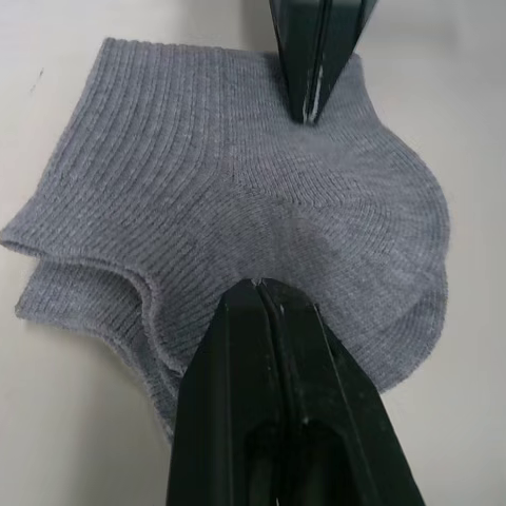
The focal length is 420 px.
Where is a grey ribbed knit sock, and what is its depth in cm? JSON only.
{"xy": [182, 189], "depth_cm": 10.7}
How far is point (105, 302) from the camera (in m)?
0.096
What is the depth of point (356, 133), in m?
0.119
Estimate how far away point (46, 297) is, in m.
0.098
